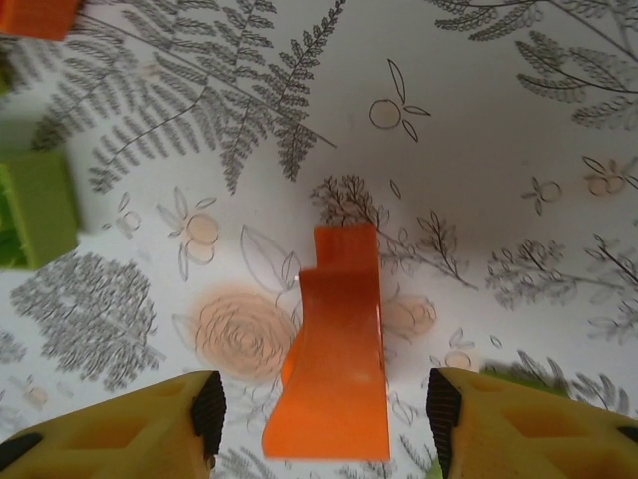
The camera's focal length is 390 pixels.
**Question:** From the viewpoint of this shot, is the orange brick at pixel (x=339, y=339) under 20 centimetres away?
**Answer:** yes

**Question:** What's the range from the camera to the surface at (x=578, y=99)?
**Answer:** Looks like 10.0 centimetres.

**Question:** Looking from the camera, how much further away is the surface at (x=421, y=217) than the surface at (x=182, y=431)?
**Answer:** The gap is 4.9 centimetres.

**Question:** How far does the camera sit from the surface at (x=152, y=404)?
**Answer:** About 7.2 centimetres.

